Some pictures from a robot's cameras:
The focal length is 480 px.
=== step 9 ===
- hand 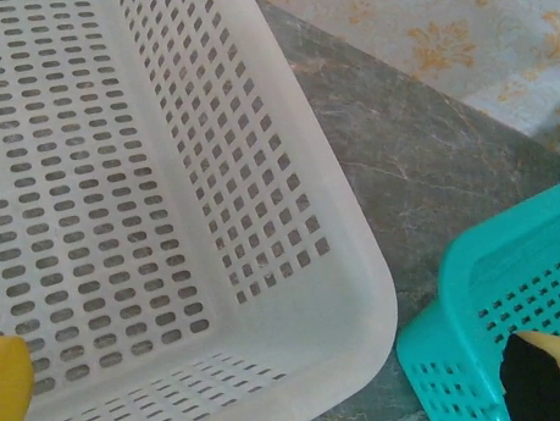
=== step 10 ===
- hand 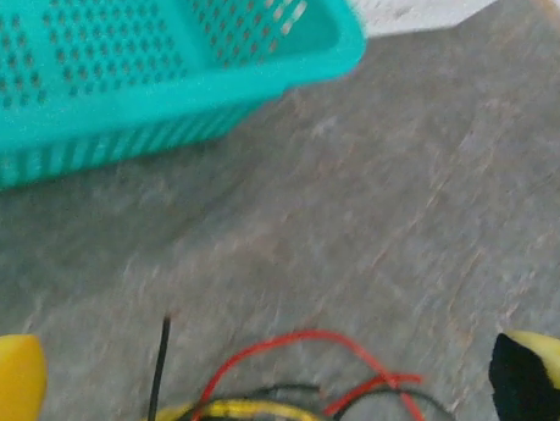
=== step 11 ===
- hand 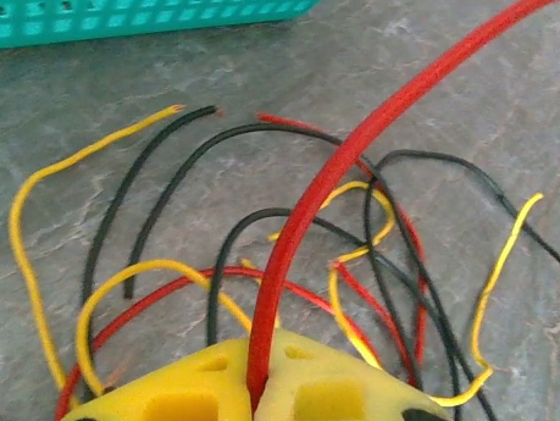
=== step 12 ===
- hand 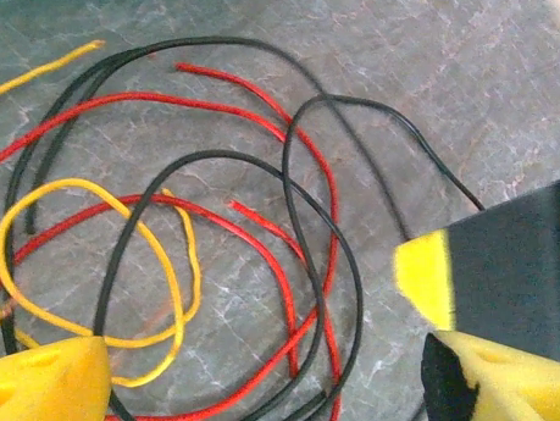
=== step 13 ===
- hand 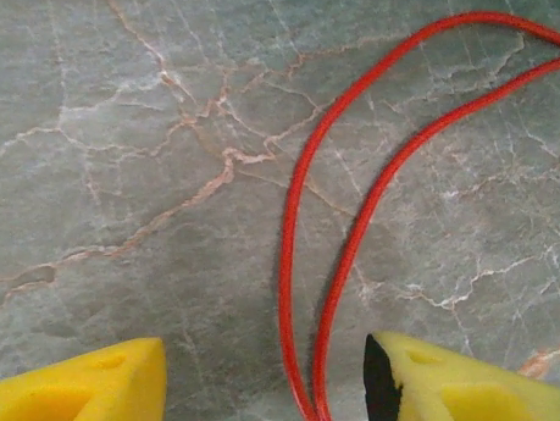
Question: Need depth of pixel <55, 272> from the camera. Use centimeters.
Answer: 12.0 centimetres.

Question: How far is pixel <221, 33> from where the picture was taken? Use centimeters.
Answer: 13.5 centimetres.

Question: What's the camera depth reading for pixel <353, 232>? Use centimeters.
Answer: 13.8 centimetres.

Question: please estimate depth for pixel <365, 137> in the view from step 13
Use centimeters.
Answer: 14.2 centimetres.

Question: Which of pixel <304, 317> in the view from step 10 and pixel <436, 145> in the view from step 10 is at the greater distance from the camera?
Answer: Pixel <436, 145> in the view from step 10.

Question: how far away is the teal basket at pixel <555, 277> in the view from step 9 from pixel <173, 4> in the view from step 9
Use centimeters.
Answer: 32.6 centimetres.

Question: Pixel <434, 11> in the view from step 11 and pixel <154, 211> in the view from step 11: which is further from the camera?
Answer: Pixel <434, 11> in the view from step 11.

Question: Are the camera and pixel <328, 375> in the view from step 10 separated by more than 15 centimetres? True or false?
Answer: True.

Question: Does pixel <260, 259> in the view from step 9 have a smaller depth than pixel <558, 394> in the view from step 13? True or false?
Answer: False.

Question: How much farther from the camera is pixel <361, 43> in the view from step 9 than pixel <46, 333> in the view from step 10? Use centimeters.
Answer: 17.2 centimetres.

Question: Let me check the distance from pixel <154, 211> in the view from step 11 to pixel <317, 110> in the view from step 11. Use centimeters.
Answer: 10.3 centimetres.

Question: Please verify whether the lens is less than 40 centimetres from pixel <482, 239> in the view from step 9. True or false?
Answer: True.

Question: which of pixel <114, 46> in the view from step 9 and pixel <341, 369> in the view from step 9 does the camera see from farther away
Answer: Pixel <114, 46> in the view from step 9.

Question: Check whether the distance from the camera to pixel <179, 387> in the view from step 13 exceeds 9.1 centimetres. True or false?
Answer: True.

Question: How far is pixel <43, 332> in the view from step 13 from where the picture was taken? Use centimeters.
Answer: 11.8 centimetres.

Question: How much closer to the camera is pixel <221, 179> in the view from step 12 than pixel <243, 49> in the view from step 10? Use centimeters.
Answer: 7.0 centimetres.

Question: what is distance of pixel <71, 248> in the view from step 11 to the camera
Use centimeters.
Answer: 16.5 centimetres.

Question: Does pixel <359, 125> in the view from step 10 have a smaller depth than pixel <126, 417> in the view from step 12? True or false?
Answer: False.

